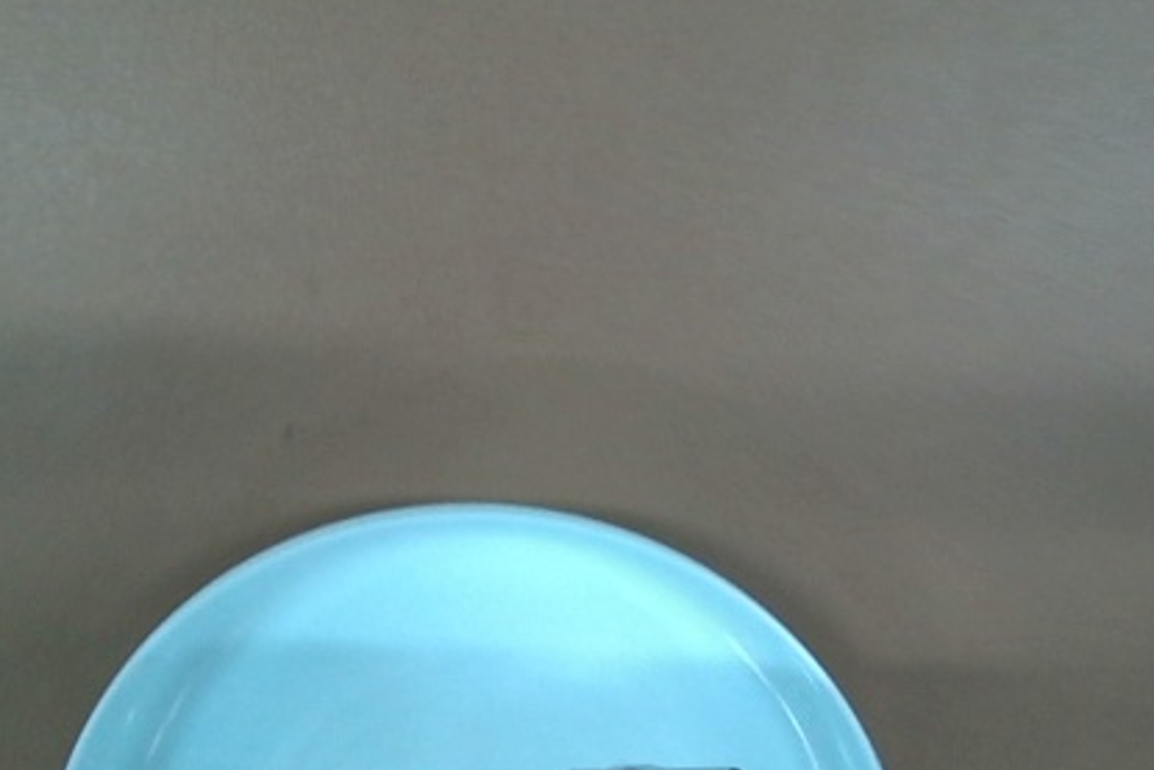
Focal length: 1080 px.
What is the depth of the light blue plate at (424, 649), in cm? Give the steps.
True size ≈ 15.7 cm
Edges: (82, 738), (852, 717)
Size in pixels = sqrt((852 - 82)^2 + (738 - 717)^2) = 770 px
Distance from the camera = focal length * true size / size in pixels = 1080 * 15.7 / 770 = 22.0 cm
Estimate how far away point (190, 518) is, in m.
0.228
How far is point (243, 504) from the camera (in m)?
0.228
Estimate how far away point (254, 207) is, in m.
0.217
